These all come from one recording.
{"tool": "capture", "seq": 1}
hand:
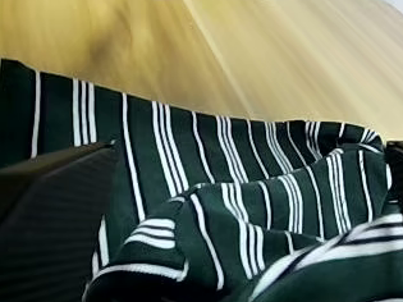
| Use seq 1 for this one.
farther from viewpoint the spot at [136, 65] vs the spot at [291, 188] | spot at [136, 65] |
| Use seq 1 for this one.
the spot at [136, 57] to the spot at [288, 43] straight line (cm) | 20.2 |
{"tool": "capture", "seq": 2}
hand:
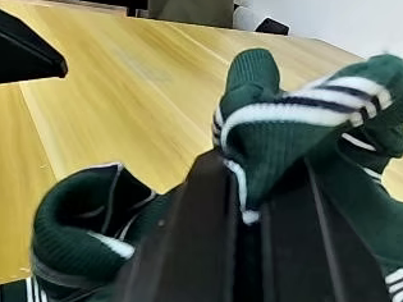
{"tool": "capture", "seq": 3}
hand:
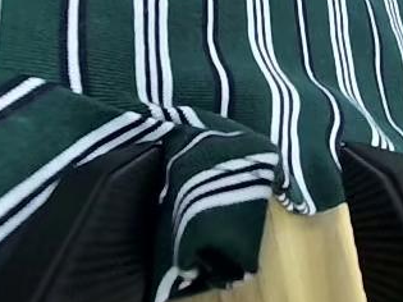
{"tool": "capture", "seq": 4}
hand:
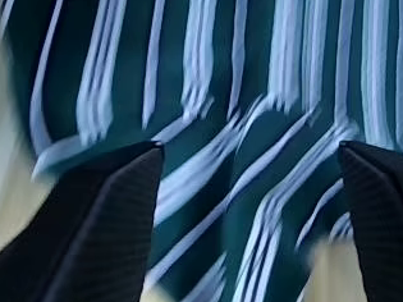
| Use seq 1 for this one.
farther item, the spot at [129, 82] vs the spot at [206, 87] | spot at [206, 87] |
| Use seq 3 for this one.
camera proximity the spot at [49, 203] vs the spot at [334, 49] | spot at [49, 203] |
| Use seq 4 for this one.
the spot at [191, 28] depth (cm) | 16.9 |
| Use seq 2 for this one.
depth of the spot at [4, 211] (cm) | 27.8 |
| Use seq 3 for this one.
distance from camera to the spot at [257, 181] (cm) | 8.5 |
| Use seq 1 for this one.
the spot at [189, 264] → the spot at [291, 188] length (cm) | 8.4 |
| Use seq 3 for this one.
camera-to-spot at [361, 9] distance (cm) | 16.4 |
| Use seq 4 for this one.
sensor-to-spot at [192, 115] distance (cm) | 16.2 |
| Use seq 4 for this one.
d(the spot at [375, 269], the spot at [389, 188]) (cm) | 1.9 |
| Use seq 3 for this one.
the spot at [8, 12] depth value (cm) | 10.3 |
